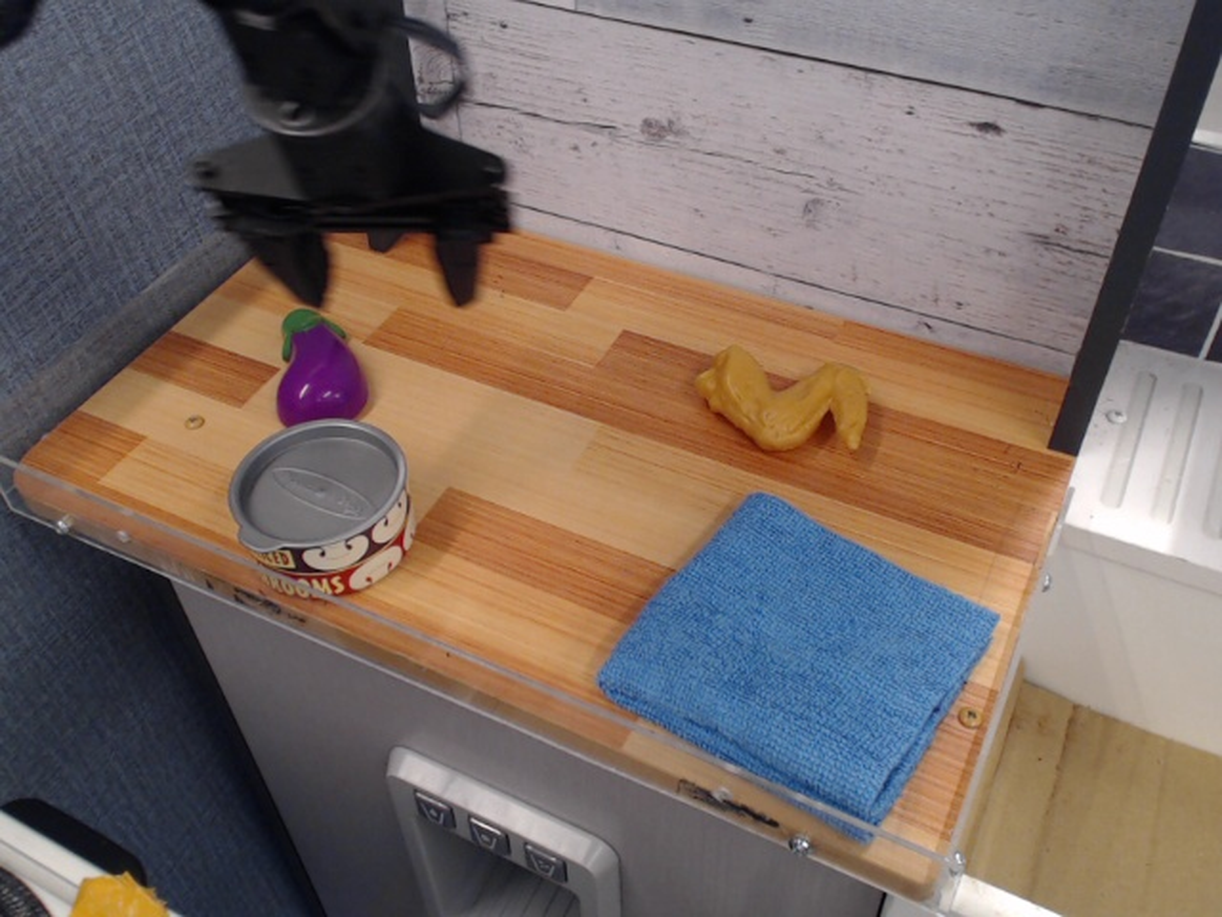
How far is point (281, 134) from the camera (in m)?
0.33
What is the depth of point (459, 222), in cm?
38.0
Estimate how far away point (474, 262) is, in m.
0.40
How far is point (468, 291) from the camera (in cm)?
41.5
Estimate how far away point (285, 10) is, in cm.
29.5
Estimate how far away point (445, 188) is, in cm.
36.8
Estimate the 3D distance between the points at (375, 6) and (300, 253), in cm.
11.8
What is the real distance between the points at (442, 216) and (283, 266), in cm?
6.0
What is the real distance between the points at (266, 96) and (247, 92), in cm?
0.6
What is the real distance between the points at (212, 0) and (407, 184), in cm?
8.6
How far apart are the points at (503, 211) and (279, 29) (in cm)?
10.6
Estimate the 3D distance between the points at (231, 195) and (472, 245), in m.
0.08
